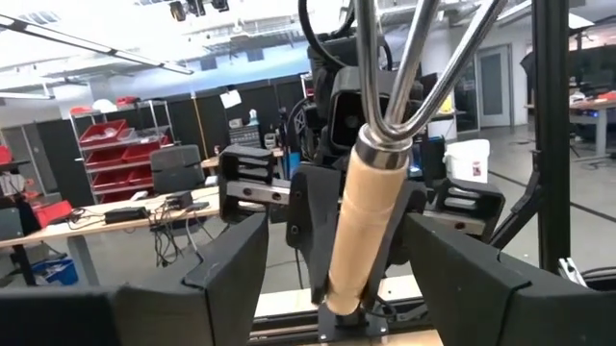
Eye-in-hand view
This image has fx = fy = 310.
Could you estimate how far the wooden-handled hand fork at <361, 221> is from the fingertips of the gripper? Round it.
Looks like 1 cm.
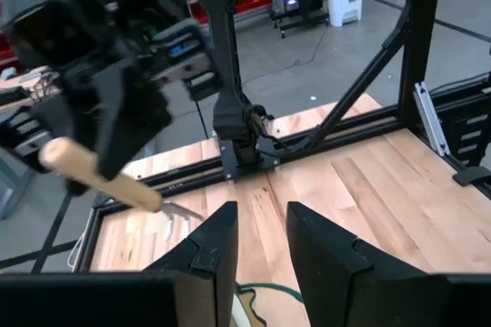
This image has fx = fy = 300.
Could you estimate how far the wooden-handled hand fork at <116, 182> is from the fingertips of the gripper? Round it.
Looks like 12 cm.
